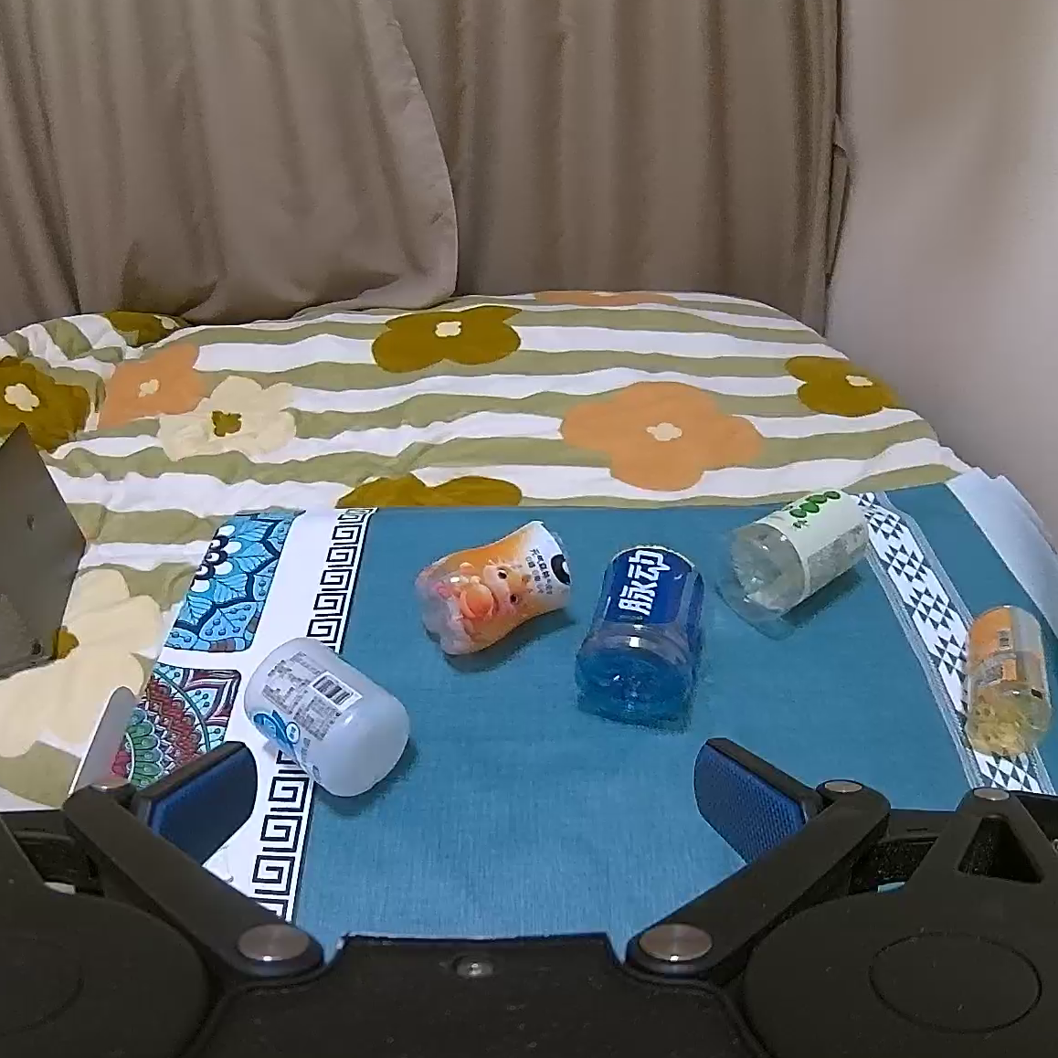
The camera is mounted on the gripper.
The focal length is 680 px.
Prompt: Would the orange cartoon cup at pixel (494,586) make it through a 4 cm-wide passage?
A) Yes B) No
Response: B

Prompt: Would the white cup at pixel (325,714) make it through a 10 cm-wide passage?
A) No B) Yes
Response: B

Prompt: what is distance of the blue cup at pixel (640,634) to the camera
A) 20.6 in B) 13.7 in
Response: B

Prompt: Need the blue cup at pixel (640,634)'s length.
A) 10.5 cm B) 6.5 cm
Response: A

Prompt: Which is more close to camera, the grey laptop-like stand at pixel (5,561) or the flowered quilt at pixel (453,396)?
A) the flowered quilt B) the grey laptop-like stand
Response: B

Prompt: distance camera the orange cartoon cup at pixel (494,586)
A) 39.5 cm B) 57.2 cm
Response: A

